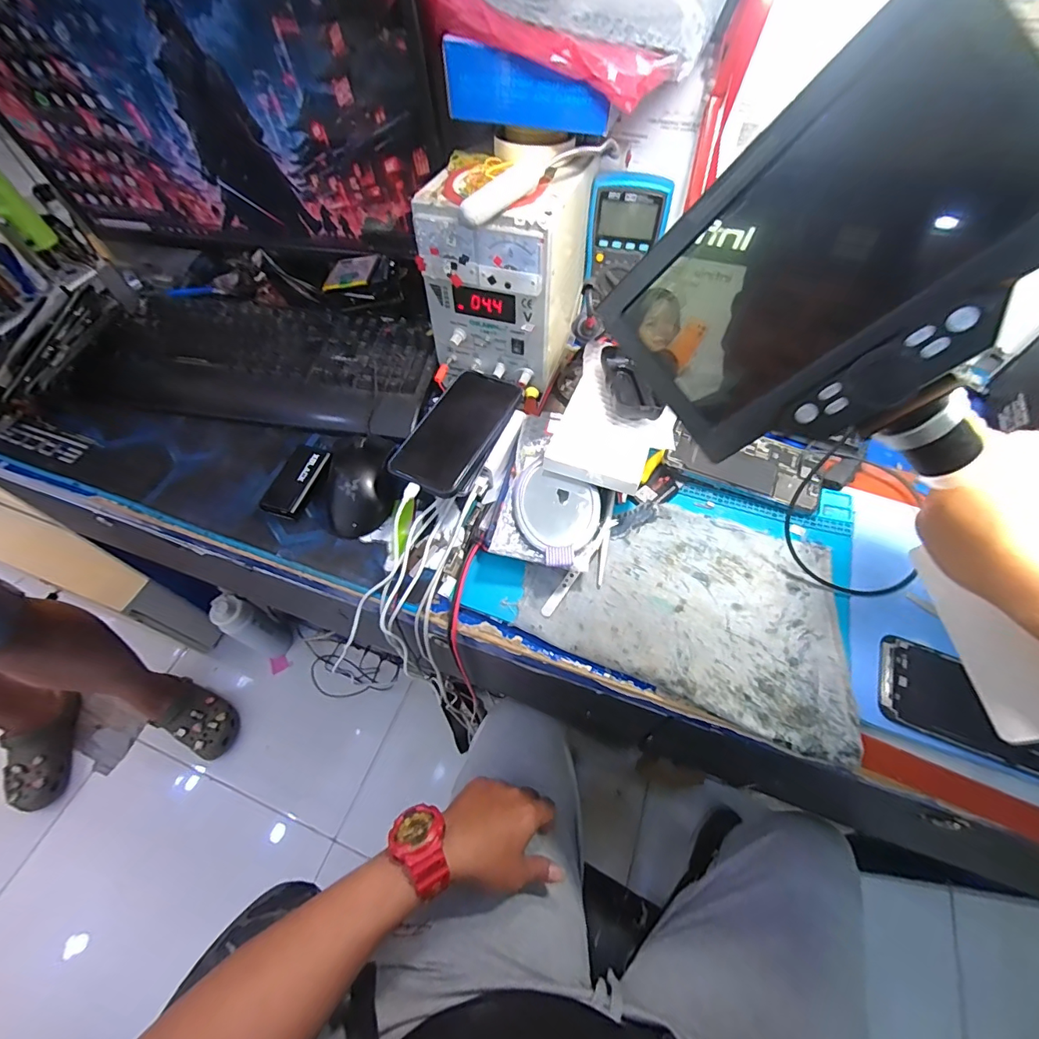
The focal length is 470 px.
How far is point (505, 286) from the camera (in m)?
0.464
